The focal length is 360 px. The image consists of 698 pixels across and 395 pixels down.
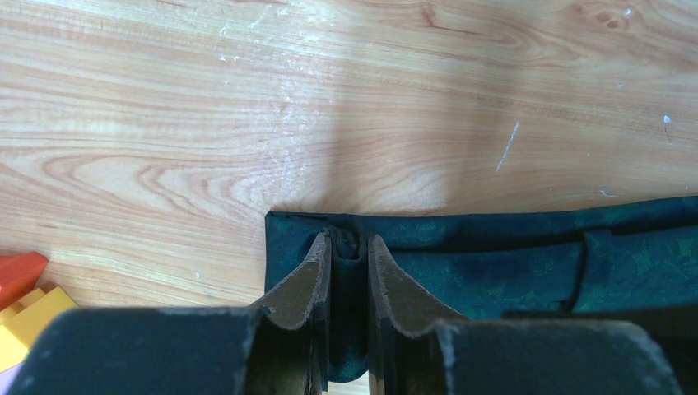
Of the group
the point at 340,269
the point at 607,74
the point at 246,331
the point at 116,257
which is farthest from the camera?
the point at 116,257

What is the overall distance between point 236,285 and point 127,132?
8.9 centimetres

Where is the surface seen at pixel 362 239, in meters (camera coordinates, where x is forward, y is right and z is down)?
(0.155, 0.003, 0.017)

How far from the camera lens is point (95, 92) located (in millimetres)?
152

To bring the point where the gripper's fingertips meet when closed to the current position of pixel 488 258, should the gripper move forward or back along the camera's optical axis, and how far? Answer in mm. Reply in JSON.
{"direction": "forward", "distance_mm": 21}

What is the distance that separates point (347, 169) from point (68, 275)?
15.5 cm

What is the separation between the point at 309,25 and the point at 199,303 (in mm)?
147

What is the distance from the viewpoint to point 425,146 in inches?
6.34

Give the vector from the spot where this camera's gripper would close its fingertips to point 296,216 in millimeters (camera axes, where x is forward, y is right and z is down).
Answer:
(19, -26, -10)

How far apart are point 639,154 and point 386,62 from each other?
0.409ft

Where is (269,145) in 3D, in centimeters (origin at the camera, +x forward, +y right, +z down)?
(16.0, -3.9, -2.5)

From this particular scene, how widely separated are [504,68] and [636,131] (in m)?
0.07

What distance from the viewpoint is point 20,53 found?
14.7 cm

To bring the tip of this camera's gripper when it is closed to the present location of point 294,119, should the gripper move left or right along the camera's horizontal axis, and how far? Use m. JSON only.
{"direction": "left", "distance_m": 0.025}

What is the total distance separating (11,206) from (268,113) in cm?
13.4

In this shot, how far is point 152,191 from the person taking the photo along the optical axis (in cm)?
16.7

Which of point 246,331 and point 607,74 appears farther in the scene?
point 607,74

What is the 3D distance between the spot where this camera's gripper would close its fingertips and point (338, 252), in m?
0.01

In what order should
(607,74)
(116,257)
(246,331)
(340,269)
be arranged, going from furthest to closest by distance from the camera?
(116,257), (607,74), (340,269), (246,331)

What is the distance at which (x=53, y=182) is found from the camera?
0.17 m

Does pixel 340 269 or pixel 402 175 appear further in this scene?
pixel 402 175

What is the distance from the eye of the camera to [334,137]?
159 mm

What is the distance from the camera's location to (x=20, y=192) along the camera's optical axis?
0.546 feet

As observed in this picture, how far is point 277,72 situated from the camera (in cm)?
15.0

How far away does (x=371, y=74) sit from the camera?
151 millimetres

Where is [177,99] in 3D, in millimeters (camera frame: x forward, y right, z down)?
(153, -77, -44)

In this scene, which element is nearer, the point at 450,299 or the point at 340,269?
the point at 340,269
